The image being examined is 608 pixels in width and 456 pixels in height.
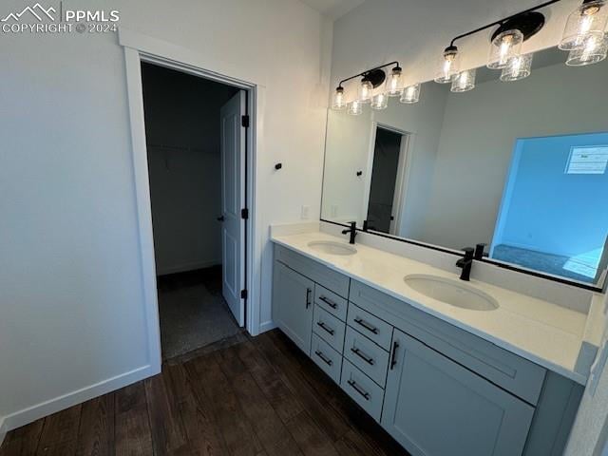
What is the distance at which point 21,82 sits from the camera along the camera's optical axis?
107 cm

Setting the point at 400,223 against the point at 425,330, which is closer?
the point at 425,330

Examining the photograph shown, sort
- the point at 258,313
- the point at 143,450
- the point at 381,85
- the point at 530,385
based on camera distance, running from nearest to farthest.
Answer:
1. the point at 530,385
2. the point at 143,450
3. the point at 381,85
4. the point at 258,313

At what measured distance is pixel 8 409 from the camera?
126cm

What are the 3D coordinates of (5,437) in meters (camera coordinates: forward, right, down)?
(1.24, -1.52, 1.07)

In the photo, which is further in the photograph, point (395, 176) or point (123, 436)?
point (395, 176)

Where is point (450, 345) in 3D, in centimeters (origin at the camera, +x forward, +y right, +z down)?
(99, 60, 48)

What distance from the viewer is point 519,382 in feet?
2.71

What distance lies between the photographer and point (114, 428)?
1.31m

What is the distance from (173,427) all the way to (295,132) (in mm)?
2088

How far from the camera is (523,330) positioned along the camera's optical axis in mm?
885

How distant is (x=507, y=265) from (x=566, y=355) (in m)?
0.55

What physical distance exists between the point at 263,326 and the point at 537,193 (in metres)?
2.05

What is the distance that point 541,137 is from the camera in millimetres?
1141

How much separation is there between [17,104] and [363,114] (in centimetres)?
201

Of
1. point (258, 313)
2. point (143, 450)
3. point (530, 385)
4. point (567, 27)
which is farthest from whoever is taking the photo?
point (258, 313)

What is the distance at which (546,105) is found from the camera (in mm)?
1124

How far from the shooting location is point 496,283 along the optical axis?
49.3 inches

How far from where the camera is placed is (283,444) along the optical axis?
1.27 meters

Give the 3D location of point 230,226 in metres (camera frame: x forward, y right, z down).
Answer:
(2.25, -0.68, -0.01)

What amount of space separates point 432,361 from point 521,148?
43.6 inches

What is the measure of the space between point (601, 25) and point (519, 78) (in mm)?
271

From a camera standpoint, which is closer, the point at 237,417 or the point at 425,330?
the point at 425,330
